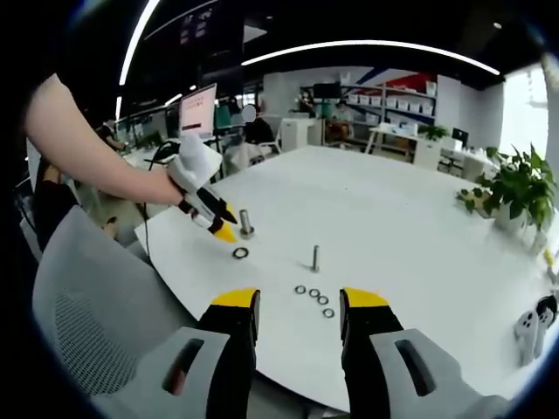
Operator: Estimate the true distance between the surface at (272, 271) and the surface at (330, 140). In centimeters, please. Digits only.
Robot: 445.7
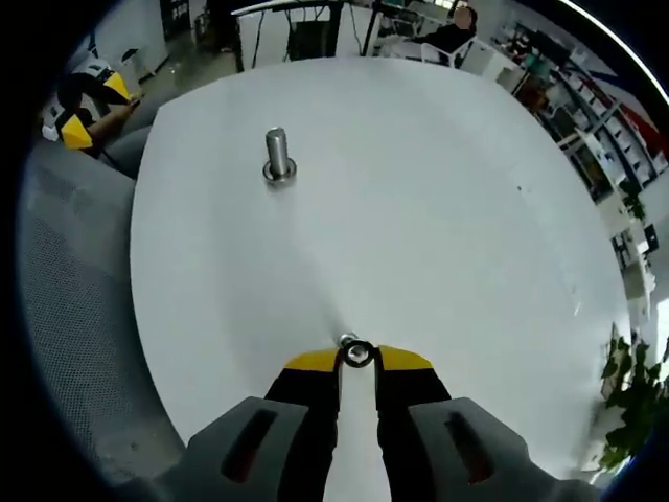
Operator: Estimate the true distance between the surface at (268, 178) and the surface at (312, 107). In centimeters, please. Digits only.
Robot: 17.0
